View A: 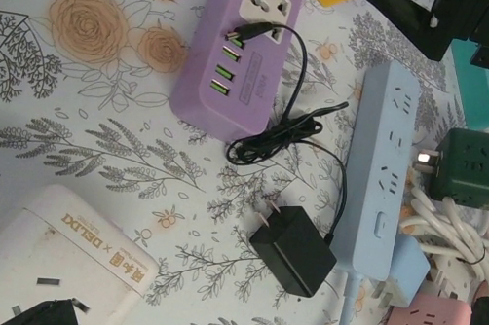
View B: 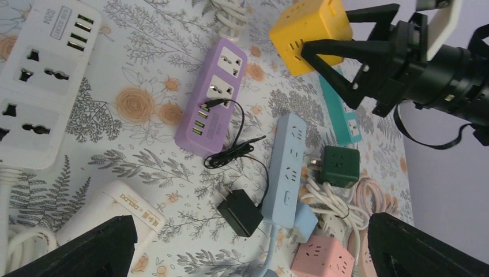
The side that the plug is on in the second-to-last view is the right.
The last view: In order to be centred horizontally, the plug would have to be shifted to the left.
